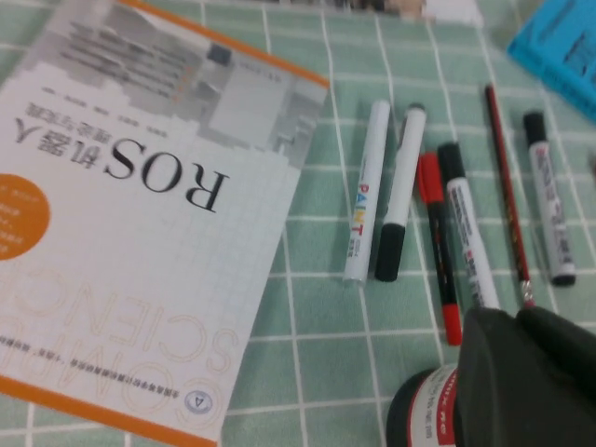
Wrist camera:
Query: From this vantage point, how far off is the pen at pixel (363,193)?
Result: Roughly 37.4 centimetres.
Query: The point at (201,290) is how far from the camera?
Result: That's 31.7 centimetres.
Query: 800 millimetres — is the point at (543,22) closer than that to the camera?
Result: yep
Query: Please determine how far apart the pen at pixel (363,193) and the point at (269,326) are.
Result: Approximately 10.9 centimetres.
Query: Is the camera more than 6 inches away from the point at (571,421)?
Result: nope
